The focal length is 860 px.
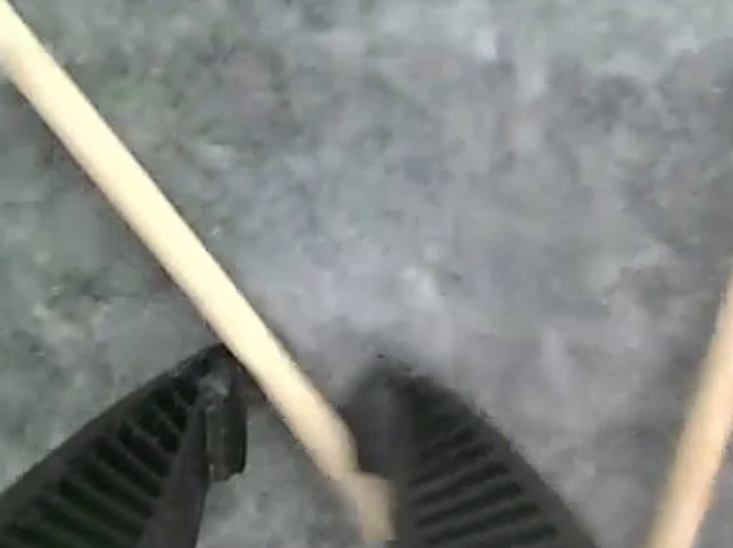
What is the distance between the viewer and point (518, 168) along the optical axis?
0.382 feet

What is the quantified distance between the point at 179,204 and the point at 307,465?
4.1cm

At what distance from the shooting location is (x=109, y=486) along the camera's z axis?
0.097 m

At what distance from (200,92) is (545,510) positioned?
0.065 metres

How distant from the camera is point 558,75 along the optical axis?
0.114 m

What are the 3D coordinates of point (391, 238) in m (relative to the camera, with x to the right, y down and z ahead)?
(0.003, -0.005, 0.116)

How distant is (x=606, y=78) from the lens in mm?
115

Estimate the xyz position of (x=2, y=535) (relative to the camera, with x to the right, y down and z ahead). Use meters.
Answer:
(-0.038, 0.027, 0.089)

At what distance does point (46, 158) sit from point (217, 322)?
0.030 metres

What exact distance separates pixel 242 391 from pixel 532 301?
42 mm

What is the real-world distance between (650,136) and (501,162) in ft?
0.067

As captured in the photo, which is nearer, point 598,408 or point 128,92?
point 128,92

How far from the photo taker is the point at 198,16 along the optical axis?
105 mm

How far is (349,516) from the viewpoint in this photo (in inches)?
4.89

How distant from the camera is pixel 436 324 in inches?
4.72

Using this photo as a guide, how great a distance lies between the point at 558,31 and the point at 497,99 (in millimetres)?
12

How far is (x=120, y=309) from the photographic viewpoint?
0.370ft

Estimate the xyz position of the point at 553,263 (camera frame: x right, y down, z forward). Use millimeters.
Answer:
(26, -1, 120)

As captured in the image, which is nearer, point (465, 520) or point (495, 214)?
point (465, 520)

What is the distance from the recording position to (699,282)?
0.124 meters
